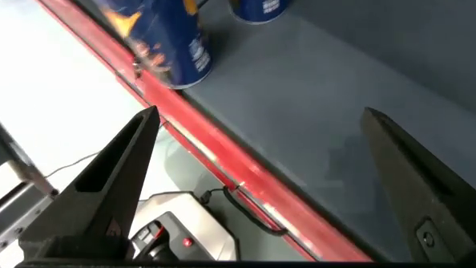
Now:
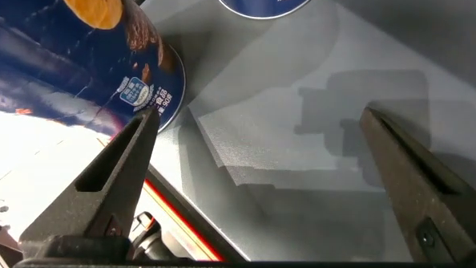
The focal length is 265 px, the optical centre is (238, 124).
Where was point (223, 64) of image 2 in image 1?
[236, 47]
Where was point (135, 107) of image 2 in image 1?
[193, 58]
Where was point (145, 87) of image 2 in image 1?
[200, 47]
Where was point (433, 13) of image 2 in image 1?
[346, 21]
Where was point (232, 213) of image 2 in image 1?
[240, 116]
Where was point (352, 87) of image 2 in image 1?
[304, 56]
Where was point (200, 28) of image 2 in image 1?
[224, 29]
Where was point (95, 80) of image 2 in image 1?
[185, 35]
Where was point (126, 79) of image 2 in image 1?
[194, 40]
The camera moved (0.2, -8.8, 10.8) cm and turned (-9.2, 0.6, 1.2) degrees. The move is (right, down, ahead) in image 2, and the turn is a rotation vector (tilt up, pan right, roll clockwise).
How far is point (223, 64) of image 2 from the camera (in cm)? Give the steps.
Match in image 1: (236, 47)
Lens distortion: small
With the camera's turn undone = (236, 47) rotated by (9.2, -0.6, -1.2) degrees = (231, -2)
Disparity in y = -2 − 64 = -66 px
Pixels from centre = -2 − 124 = -126 px
Depth = (focal length × move down − pixels from centre × move ahead) / disparity = (265 × (-8.8) − (-126) × 10.8) / (-66) = (-2332 − (-1360.8)) / (-66) = -971.2 / (-66) = 14.7 cm
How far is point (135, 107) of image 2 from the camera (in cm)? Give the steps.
Match in image 1: (193, 58)
Lens distortion: small
With the camera's turn undone = (193, 58) rotated by (9.2, -0.6, -1.2) degrees = (186, 11)
Disparity in y = 11 − 107 = -96 px
Pixels from centre = 11 − 124 = -113 px
Depth = (focal length × move down − pixels from centre × move ahead) / disparity = (265 × (-8.8) − (-113) × 10.8) / (-96) = (-2332 − (-1220.4)) / (-96) = -1111.6 / (-96) = 11.6 cm
